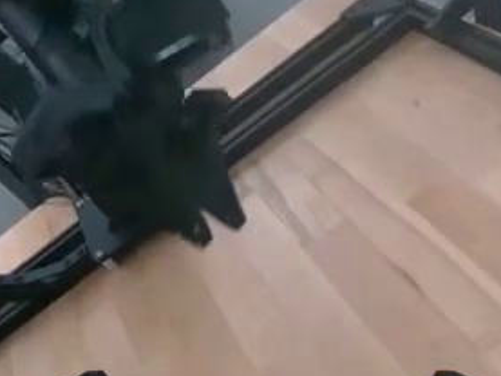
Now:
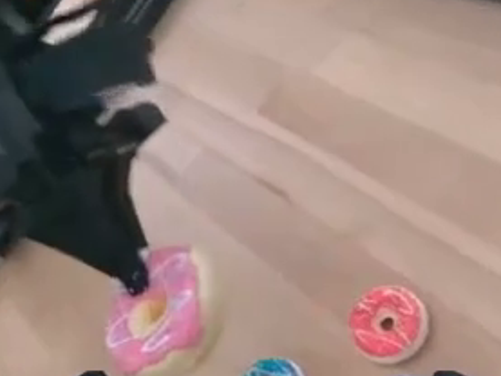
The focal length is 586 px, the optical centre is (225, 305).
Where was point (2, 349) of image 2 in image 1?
[93, 348]
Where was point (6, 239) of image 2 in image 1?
[126, 248]
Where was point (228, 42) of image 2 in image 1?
[395, 131]
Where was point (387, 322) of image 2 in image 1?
out of view
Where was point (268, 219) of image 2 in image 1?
[396, 305]
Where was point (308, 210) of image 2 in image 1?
[439, 308]
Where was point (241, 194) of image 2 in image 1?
[373, 274]
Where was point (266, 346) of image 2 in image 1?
out of view
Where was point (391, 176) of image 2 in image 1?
out of view
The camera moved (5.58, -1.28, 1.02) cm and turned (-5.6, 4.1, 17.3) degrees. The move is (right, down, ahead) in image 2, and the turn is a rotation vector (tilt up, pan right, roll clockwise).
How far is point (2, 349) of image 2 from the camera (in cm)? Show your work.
Same point in image 1: (93, 348)
Lens distortion: small
Corrected for the turn = (93, 348) rotated by (5.6, -4.1, -17.3) degrees = (60, 336)
Disparity in x = 60 - 2 = 58 px
Pixels from centre = 60 - 225 = -165 px
Depth = (focal length * move right - pixels from centre * move ahead) / disparity = (586 * 5.58 - (-165) * 1.02) / 58 = (3269.88 - (-168.3)) / 58 = 3438.18 / 58 = 59.3 cm
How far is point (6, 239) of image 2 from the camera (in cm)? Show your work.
Same point in image 1: (126, 248)
Lens distortion: small
Corrected for the turn = (126, 248) rotated by (5.6, -4.1, -17.3) degrees = (60, 228)
Disparity in x = 60 - 6 = 54 px
Pixels from centre = 60 - 225 = -165 px
Depth = (focal length * move right - pixels from centre * move ahead) / disparity = (586 * 5.58 - (-165) * 1.02) / 54 = (3269.88 - (-168.3)) / 54 = 3438.18 / 54 = 63.7 cm
